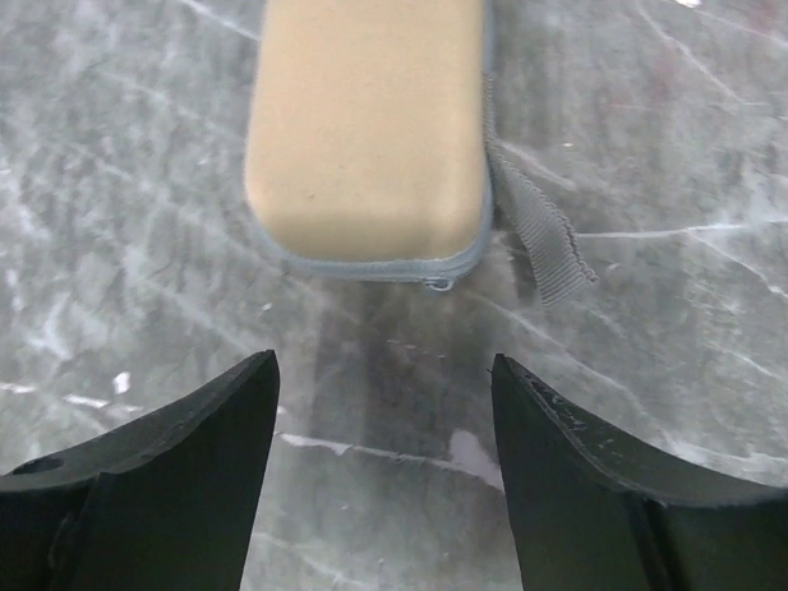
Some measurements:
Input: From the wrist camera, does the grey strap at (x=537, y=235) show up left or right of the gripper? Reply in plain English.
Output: The answer is right.
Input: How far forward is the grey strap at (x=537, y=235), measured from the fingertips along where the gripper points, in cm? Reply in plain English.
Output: Approximately 4.4cm.
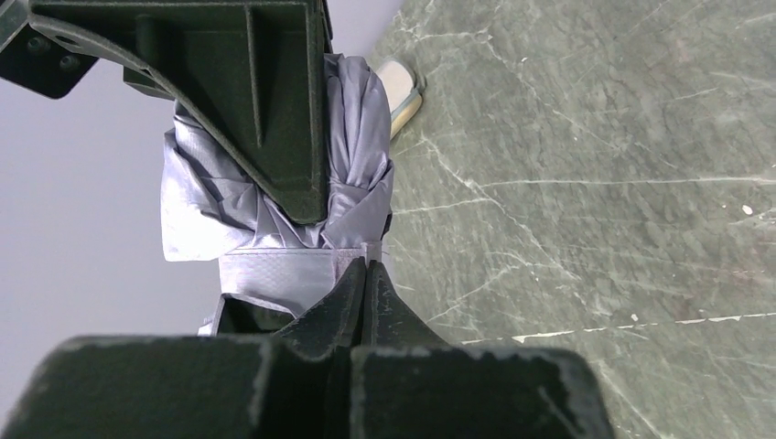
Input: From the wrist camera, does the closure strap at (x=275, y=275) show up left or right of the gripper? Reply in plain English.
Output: The answer is left.
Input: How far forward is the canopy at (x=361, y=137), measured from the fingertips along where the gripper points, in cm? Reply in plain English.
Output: Approximately 4.4cm.
